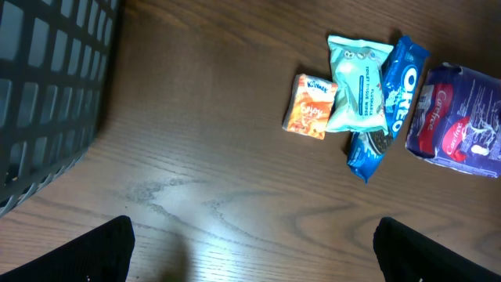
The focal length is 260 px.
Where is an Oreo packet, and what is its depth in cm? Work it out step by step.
Location: (371, 143)
Endpoints: (357, 174), (417, 45)
Apparent size = sqrt((417 - 357)^2 + (174 - 45)^2) = 142 px
Real size: about 18.7 cm
Depth = focal length * real size / apparent size = 260 * 18.7 / 142 = 34.2 cm
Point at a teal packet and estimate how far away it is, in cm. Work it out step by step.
Location: (358, 56)
Endpoints: (357, 131), (360, 39)
Apparent size = sqrt((360 - 357)^2 + (131 - 39)^2) = 92 px
Real size: about 11.7 cm
Depth = focal length * real size / apparent size = 260 * 11.7 / 92 = 33.1 cm
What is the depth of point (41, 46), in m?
0.145
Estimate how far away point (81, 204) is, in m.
0.314
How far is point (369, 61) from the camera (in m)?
0.310
